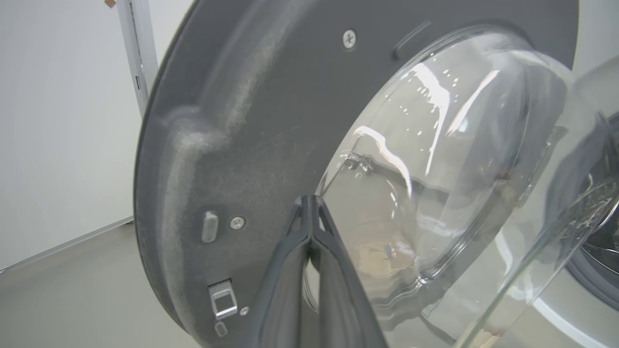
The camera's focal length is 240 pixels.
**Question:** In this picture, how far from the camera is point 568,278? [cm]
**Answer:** 34.6 cm

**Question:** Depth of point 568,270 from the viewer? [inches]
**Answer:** 13.6 in

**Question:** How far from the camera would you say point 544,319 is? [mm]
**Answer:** 370 mm

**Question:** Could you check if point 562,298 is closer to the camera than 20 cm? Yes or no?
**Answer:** no

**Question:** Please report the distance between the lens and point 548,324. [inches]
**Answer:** 14.4 in

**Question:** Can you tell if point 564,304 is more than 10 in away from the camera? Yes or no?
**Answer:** yes

